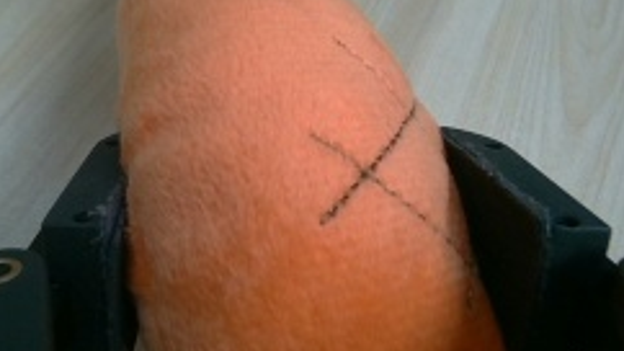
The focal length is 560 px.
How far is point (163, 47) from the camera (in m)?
0.086
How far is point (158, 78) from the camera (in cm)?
8.3
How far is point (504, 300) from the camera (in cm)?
7.6
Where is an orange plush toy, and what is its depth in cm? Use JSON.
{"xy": [321, 339], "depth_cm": 6.6}
